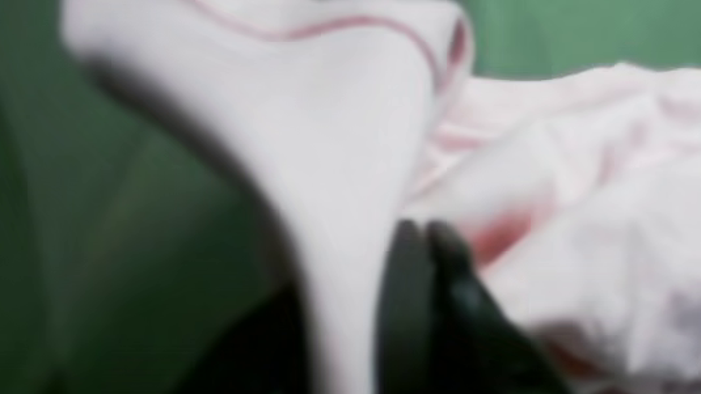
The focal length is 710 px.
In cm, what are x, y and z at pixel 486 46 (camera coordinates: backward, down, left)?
(-31.4, -6.2, -5.8)

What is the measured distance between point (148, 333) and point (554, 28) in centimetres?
21.2

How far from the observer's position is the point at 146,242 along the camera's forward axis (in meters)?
0.268

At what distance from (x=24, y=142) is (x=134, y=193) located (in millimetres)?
45

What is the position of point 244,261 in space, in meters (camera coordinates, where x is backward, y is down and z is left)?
(-0.268, 0.025, 0.040)

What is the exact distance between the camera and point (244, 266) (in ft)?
0.877

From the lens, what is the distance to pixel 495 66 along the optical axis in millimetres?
311

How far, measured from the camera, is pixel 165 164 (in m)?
0.280

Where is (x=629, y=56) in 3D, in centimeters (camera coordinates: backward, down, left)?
(-31.9, -6.0, -12.2)

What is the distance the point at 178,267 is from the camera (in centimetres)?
26.5

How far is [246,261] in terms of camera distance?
0.268 metres

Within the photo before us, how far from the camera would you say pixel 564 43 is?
318 millimetres

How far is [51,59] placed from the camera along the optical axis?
0.957 feet

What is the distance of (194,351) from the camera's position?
0.254 meters
